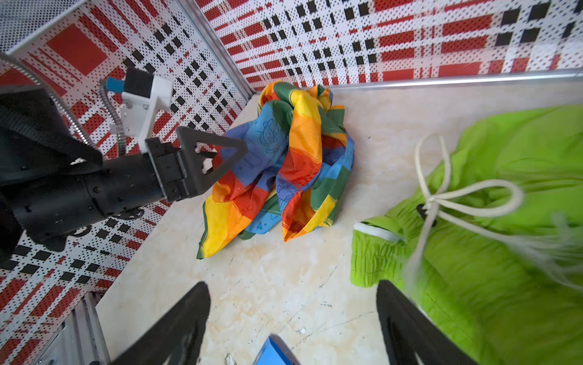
[INFO] end effector centering move for the green garment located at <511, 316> (centimetres): 13.7 right, 4.2 down
[INFO] jaw tips to the green garment forward along the tool axis (centimetres): 1.4
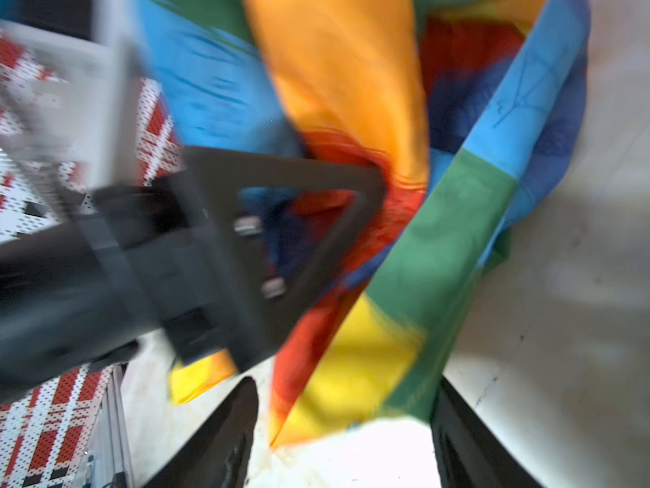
[INFO] end effector centering move for the cloth located at <360, 63> (centimetres): 0.7 right, 9.5 up
[INFO] jaw tips to the cloth located at <360, 63> forward along the tool axis (centimetres): 4.6
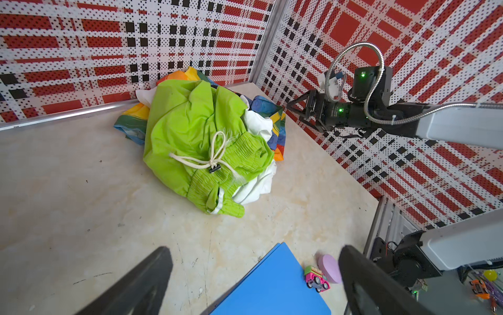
[INFO] end effector centering move for the green garment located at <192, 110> (centimetres): 12.0 left, 0.4 up
[INFO] jaw tips to the white drawstring located at <215, 158> forward along the tool axis (centimetres): 24.3
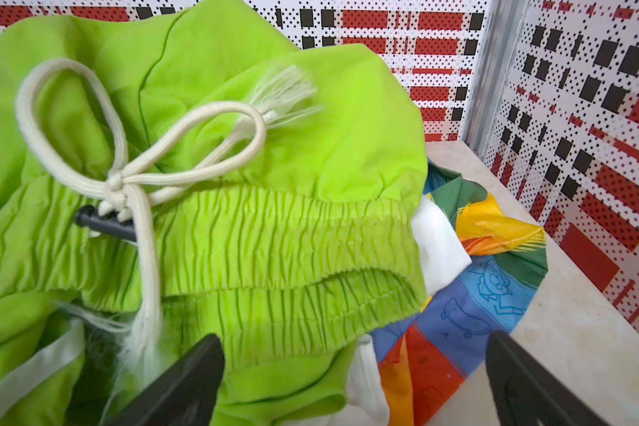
[INFO] end effector centering move for the white drawstring (centimetres): 8.6 left, 3.7 up
[INFO] jaw tips to the green garment located at <289, 263> forward along the tool axis (centimetres): 3.0
